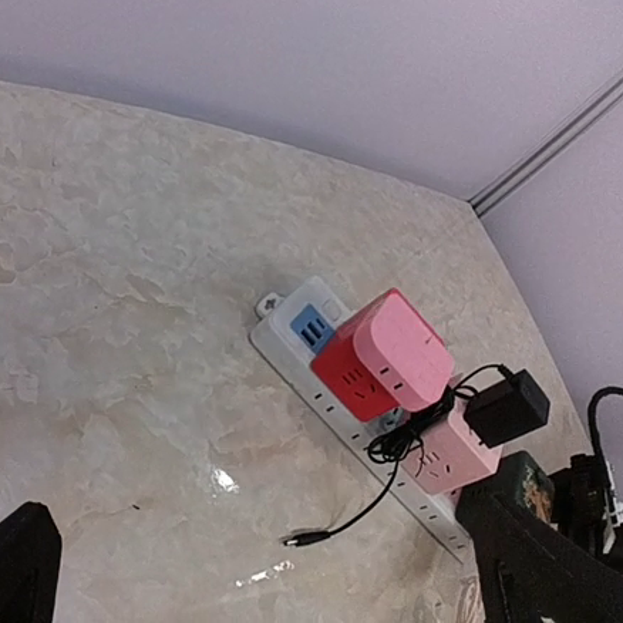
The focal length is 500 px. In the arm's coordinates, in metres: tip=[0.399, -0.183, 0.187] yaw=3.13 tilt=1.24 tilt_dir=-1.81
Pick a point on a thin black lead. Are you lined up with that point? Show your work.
Thin black lead: pixel (356, 517)
Where the gripper would land if lowered straight down: (67, 583)
Offset right in the image ≈ 0.196 m
Offset up in the image ≈ 0.064 m
Image right, in the arm's axes = (cos(yaw), sin(yaw)) = (cos(3.13), sin(3.13)) = (-1.000, 0.012)
Image up, in the arm's axes = (-sin(yaw), cos(yaw)) = (-0.012, -1.000)
Move = offset right * image right + offset up * image up = 0.196 * (-1.000, 0.012) + 0.064 * (-0.012, -1.000) = (-0.197, -0.062) m
New position = tip + move = (0.399, -0.183) + (-0.197, -0.062) = (0.202, -0.245) m
Length of the move = sqrt((-0.197)^2 + (-0.062)^2) = 0.207 m
Lined up (within 0.02 m)? 0.207 >= 0.02, so no
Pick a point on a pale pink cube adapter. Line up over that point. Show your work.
Pale pink cube adapter: pixel (401, 346)
Where the gripper would land if lowered straight down: (67, 583)
Offset right in the image ≈ 0.158 m
Offset up in the image ≈ 0.145 m
Image right, in the arm's axes = (cos(yaw), sin(yaw)) = (cos(3.13), sin(3.13)) = (-1.000, 0.012)
Image up, in the arm's axes = (-sin(yaw), cos(yaw)) = (-0.012, -1.000)
Move = offset right * image right + offset up * image up = 0.158 * (-1.000, 0.012) + 0.145 * (-0.012, -1.000) = (-0.160, -0.143) m
New position = tip + move = (0.399, -0.183) + (-0.160, -0.143) = (0.239, -0.326) m
Length of the move = sqrt((-0.160)^2 + (-0.143)^2) = 0.215 m
Lined up already (within 0.02 m)? 0.215 >= 0.02, so no
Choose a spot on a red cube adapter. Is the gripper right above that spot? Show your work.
Red cube adapter: pixel (344, 377)
Where the gripper would land if lowered straight down: (67, 583)
Offset right in the image ≈ 0.152 m
Offset up in the image ≈ 0.146 m
Image right, in the arm's axes = (cos(yaw), sin(yaw)) = (cos(3.13), sin(3.13)) = (-1.000, 0.012)
Image up, in the arm's axes = (-sin(yaw), cos(yaw)) = (-0.012, -1.000)
Move = offset right * image right + offset up * image up = 0.152 * (-1.000, 0.012) + 0.146 * (-0.012, -1.000) = (-0.154, -0.144) m
New position = tip + move = (0.399, -0.183) + (-0.154, -0.144) = (0.245, -0.327) m
Length of the move = sqrt((-0.154)^2 + (-0.144)^2) = 0.211 m
Lined up (within 0.02 m)? 0.211 >= 0.02, so no
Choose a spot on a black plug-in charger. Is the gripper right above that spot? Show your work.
Black plug-in charger: pixel (508, 407)
Where the gripper would land if lowered straight down: (67, 583)
Offset right in the image ≈ 0.237 m
Offset up in the image ≈ 0.109 m
Image right, in the arm's axes = (cos(yaw), sin(yaw)) = (cos(3.13), sin(3.13)) = (-1.000, 0.012)
Image up, in the arm's axes = (-sin(yaw), cos(yaw)) = (-0.012, -1.000)
Move = offset right * image right + offset up * image up = 0.237 * (-1.000, 0.012) + 0.109 * (-0.012, -1.000) = (-0.238, -0.106) m
New position = tip + move = (0.399, -0.183) + (-0.238, -0.106) = (0.161, -0.289) m
Length of the move = sqrt((-0.238)^2 + (-0.106)^2) = 0.261 m
Lined up (within 0.02 m)? 0.261 >= 0.02, so no
